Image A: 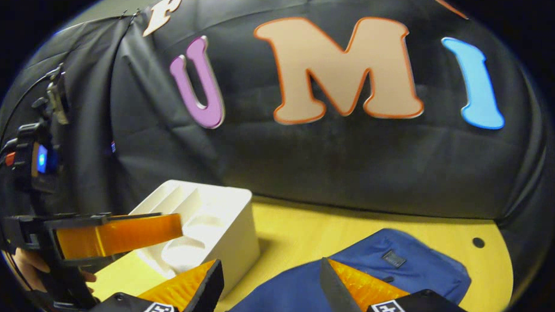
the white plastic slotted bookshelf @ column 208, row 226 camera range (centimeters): 34.0
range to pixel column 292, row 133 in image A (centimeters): 51.6
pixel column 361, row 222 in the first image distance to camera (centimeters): 51.9
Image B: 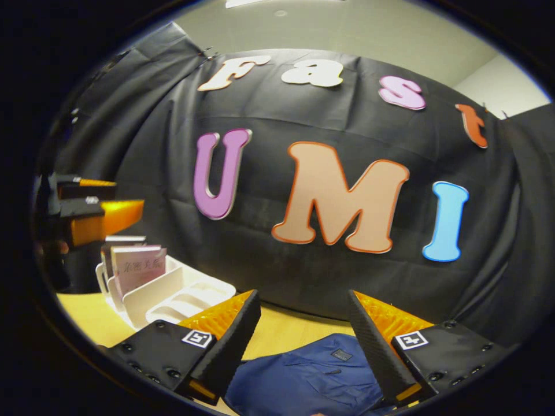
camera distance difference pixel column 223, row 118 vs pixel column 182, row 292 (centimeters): 26.9
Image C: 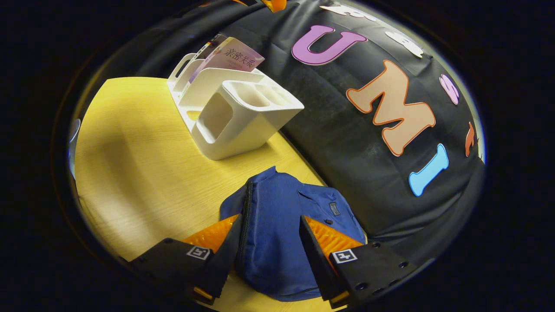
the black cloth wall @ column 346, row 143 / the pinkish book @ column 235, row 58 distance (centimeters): 52.7
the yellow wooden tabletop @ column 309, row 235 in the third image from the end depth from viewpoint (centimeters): 49.4
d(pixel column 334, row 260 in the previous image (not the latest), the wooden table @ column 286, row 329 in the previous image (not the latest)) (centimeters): 30.8
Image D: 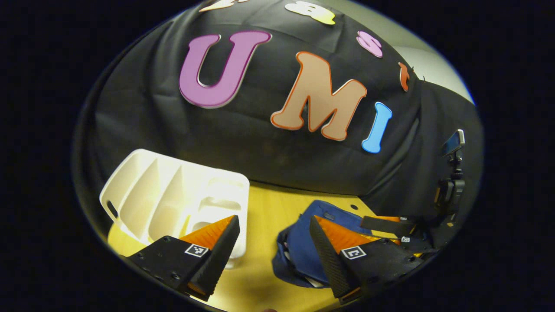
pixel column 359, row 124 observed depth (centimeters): 48.1
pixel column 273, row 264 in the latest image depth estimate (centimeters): 27.8
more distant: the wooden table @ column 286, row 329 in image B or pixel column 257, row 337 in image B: wooden table @ column 286, row 329 in image B
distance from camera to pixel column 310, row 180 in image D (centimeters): 61.4
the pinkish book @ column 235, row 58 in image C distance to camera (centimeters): 25.6
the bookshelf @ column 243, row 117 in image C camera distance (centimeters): 20.4
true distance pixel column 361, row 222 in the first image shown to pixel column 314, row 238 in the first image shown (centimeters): 16.7
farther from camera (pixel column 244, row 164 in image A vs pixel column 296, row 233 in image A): pixel column 244, row 164 in image A
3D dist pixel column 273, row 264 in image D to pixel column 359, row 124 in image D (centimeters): 63.5
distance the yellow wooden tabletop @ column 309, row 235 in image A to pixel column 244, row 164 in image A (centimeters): 32.8
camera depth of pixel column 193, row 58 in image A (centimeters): 48.3
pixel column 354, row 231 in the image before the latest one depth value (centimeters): 33.5
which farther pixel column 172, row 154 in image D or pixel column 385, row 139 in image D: pixel column 385, row 139 in image D
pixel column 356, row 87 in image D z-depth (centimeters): 39.3
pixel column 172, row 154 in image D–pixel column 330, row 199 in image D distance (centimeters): 81.4
